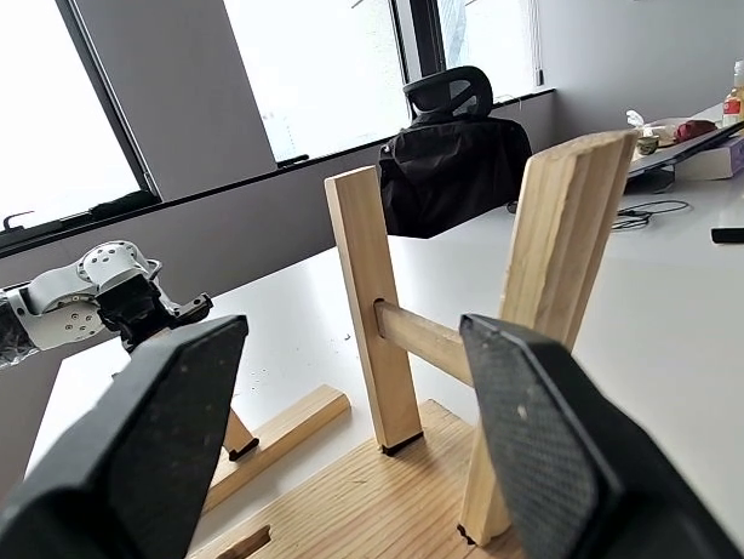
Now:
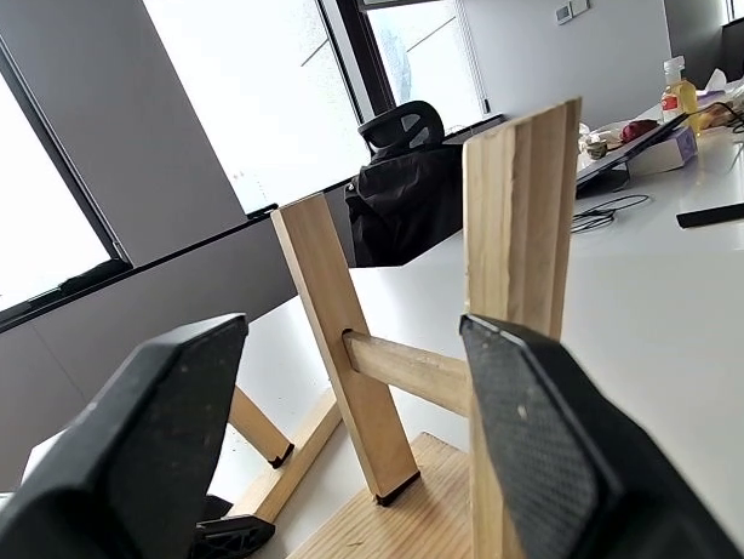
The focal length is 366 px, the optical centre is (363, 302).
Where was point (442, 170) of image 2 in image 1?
[484, 145]
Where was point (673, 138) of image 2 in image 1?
[726, 147]
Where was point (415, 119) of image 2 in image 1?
[464, 85]
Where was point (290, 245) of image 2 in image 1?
[339, 215]
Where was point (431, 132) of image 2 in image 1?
[479, 102]
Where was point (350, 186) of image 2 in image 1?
[386, 147]
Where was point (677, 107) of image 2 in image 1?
[739, 112]
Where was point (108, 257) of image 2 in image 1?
[138, 188]
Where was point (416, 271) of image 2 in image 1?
[440, 245]
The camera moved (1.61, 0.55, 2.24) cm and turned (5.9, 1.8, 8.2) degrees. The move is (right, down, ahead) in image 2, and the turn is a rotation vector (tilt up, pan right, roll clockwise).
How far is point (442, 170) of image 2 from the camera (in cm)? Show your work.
In image 1: (484, 145)
Lens distortion: small
Corrected for the turn = (484, 145) rotated by (-5.9, -1.8, -8.2) degrees = (447, 175)
Parallax in x = 447 - 442 = 5 px, too small to triangulate
Estimated depth ≈ 93.7 cm
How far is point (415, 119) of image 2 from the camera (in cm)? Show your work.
In image 1: (464, 85)
Lens distortion: small
Corrected for the turn = (464, 85) rotated by (-5.9, -1.8, -8.2) degrees = (419, 124)
Parallax in y = 124 - 119 = 5 px, too small to triangulate
Estimated depth ≈ 103.2 cm
